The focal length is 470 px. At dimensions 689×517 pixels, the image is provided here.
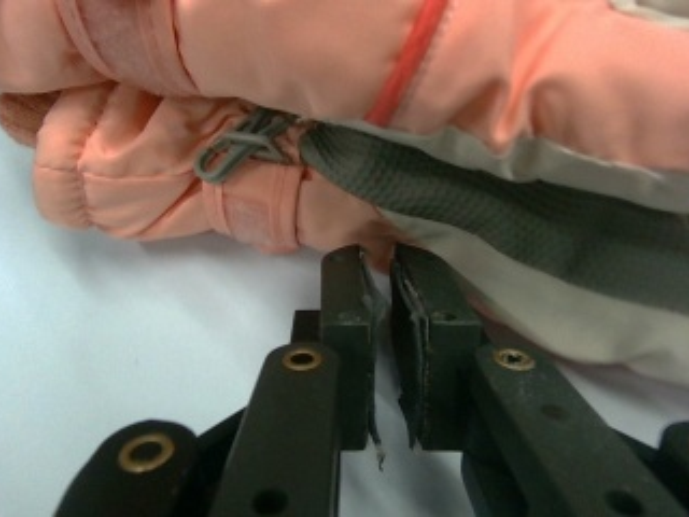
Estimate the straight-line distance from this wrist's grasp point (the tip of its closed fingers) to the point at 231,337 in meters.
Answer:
0.04

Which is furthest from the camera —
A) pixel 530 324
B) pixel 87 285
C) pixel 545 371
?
pixel 87 285

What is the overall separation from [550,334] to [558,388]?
3.3 centimetres

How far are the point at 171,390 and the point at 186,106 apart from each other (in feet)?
0.23

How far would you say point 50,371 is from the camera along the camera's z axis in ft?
0.40

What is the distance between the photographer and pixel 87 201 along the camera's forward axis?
0.10 m

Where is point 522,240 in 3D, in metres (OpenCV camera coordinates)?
(0.034, -0.003, 0.089)

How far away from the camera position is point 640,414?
0.10m

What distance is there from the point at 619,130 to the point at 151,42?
0.301 ft

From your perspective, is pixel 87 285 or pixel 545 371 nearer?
pixel 545 371

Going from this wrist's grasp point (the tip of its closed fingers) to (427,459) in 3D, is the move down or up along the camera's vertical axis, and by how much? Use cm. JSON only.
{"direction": "down", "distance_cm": 3.5}

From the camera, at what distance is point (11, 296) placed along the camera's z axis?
0.435 feet

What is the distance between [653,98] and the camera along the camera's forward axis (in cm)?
7.9

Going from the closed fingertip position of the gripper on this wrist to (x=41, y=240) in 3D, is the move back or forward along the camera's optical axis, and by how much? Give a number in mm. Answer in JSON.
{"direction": "forward", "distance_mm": 29}

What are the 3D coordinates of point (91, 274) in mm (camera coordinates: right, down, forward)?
(-73, 5, 134)

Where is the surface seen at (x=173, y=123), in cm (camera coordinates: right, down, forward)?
(-3.7, -2.9, 10.1)

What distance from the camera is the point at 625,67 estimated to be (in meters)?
0.08

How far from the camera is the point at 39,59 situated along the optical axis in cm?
10.4

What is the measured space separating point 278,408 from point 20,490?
9.0 centimetres

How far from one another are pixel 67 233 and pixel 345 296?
0.342ft

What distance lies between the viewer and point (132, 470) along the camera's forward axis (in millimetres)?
53

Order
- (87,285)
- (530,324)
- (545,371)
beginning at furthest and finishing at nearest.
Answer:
(87,285)
(530,324)
(545,371)

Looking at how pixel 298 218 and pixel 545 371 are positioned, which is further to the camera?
pixel 298 218

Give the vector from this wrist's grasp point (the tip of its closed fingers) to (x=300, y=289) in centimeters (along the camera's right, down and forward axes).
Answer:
(-1.8, 0.2, 0.7)

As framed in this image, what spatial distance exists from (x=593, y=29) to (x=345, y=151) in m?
0.05

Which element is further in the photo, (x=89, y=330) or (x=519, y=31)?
(x=89, y=330)

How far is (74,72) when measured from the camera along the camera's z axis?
0.11 meters
